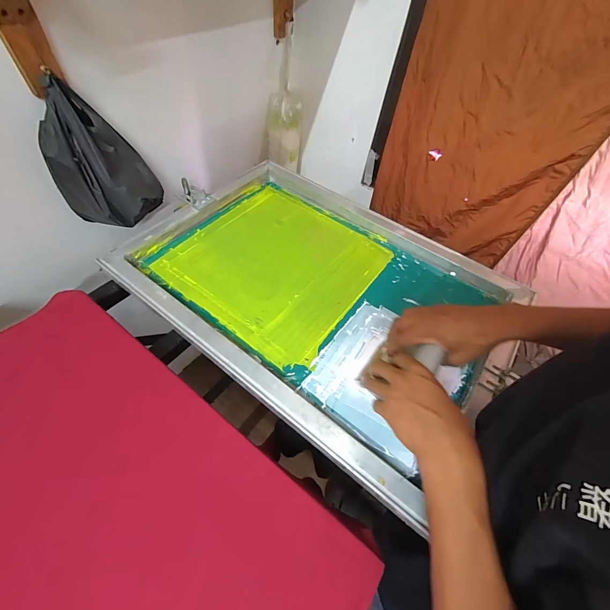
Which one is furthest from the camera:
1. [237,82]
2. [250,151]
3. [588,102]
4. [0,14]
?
[250,151]

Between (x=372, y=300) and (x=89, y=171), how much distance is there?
537mm

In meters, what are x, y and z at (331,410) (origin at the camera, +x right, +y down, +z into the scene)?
(0.038, 0.151, 0.433)

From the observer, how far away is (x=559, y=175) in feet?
1.889

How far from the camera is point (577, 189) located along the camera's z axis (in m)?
0.560

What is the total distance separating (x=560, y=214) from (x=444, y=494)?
2.022 ft

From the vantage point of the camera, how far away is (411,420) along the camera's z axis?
0.300m

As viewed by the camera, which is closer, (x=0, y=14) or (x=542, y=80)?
(x=0, y=14)

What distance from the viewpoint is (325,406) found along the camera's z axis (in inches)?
17.19

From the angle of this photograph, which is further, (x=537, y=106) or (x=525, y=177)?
(x=525, y=177)

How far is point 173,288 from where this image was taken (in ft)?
1.778

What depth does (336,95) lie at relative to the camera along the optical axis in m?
0.781

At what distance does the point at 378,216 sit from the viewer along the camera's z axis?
66.7 centimetres

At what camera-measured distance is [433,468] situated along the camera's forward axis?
27.2 centimetres

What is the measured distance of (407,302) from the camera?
1.833 ft

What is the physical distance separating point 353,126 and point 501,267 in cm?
54.1

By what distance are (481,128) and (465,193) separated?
5.14 inches

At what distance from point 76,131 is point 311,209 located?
44.2cm

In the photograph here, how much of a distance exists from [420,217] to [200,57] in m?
0.615

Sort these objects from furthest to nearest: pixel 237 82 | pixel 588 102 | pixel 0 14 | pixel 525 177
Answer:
1. pixel 237 82
2. pixel 525 177
3. pixel 588 102
4. pixel 0 14

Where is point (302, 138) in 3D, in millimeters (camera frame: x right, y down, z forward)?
(-9, -508, 918)

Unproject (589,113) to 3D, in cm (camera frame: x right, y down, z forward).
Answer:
(47.3, -31.8, 50.2)
